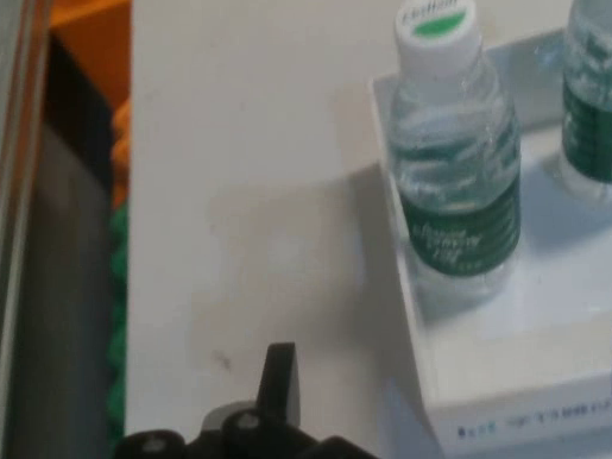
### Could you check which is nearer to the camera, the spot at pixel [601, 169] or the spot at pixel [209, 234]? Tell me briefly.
Looks like the spot at pixel [601, 169].

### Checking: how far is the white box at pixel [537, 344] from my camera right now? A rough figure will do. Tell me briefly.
Close to 15 inches.

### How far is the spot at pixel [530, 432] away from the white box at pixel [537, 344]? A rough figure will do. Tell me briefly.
roughly 2 inches

